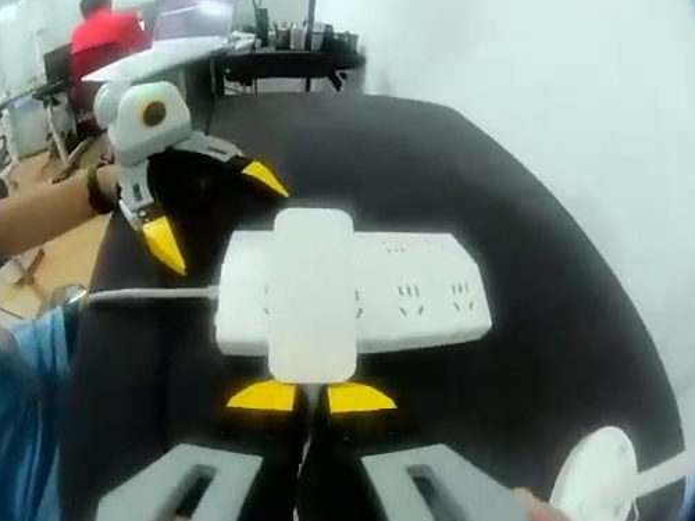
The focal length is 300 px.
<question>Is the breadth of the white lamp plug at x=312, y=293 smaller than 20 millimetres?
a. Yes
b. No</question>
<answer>b</answer>
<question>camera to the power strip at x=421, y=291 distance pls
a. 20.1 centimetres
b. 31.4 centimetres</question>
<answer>a</answer>
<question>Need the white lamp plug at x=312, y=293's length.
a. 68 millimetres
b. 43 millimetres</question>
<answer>a</answer>
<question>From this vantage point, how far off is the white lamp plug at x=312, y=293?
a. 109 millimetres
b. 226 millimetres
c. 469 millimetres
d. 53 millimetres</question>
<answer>a</answer>
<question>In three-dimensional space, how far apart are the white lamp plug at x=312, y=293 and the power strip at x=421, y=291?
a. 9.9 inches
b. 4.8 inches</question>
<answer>b</answer>
